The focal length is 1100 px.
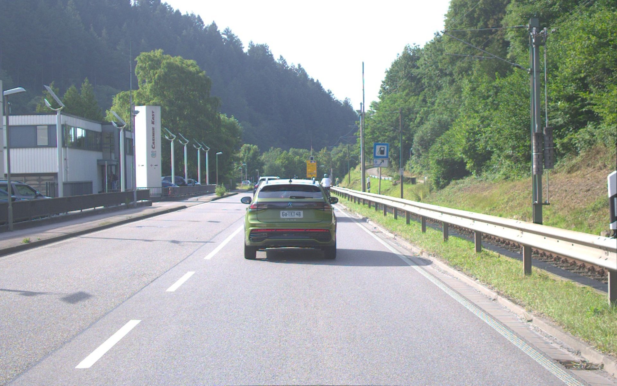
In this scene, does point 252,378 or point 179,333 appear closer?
point 252,378

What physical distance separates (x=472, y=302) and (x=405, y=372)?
202 inches

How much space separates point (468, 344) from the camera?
33.4 ft

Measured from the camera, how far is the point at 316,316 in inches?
476

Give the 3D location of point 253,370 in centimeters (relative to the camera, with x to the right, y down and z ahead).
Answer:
(-41, 141, 865)

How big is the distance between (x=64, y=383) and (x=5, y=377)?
1.79ft

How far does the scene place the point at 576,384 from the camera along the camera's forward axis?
825cm

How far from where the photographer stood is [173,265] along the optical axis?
61.3 feet

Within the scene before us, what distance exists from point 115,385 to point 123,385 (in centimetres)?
6

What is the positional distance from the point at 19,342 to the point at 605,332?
17.4 ft

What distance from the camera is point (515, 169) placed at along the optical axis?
236 ft

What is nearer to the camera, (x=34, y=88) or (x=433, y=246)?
(x=433, y=246)

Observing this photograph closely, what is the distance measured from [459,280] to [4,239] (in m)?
11.9

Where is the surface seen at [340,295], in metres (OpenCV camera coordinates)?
(0.44, 1.35, 14.03)

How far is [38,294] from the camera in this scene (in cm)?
1406

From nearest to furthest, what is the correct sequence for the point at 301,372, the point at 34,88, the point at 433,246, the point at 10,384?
1. the point at 10,384
2. the point at 301,372
3. the point at 433,246
4. the point at 34,88

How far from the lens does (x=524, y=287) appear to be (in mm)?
13490

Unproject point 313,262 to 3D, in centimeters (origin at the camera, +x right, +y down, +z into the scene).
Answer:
(13, 130, 1950)

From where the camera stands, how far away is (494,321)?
11704mm

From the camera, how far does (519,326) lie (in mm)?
11311

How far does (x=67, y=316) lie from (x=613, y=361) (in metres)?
5.89

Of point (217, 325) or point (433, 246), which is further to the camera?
point (433, 246)

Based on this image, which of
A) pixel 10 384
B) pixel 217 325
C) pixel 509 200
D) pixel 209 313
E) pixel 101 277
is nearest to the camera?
pixel 10 384
